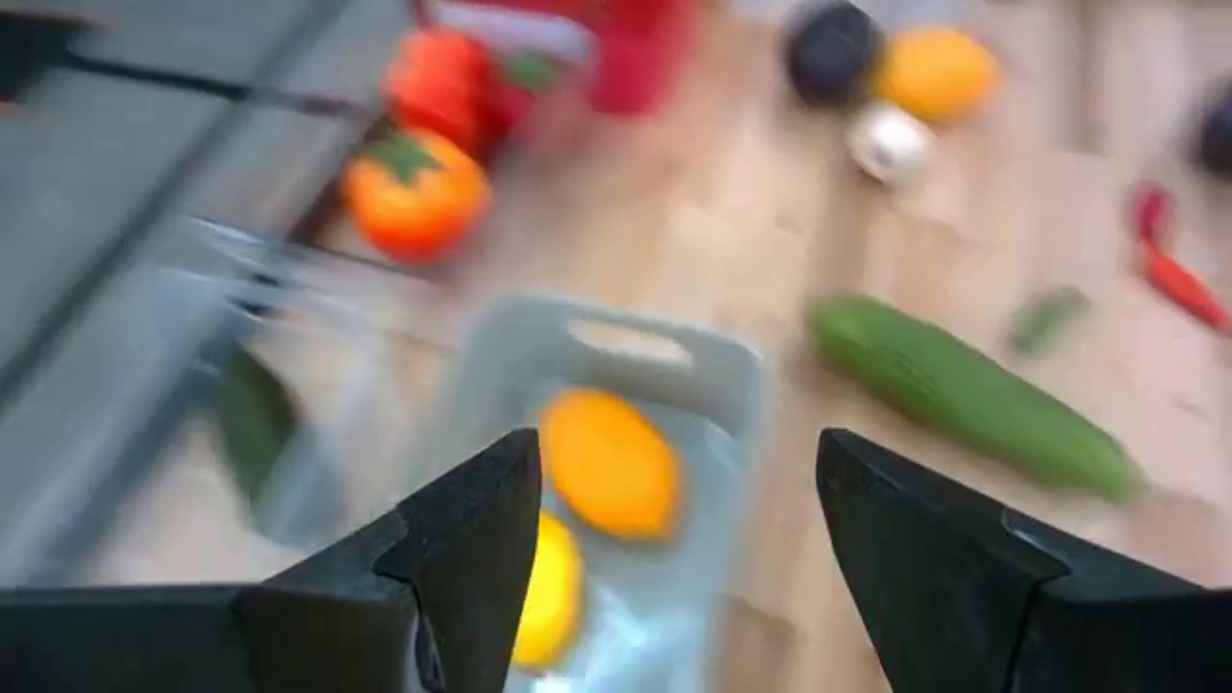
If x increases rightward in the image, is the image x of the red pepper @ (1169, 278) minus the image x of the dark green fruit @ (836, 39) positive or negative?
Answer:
Positive.
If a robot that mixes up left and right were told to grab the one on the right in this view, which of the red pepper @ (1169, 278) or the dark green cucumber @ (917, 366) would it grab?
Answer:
The dark green cucumber.
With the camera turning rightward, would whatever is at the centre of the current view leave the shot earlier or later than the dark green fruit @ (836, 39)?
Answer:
Earlier.
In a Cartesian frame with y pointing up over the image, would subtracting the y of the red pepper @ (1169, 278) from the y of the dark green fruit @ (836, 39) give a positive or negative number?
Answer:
Positive.
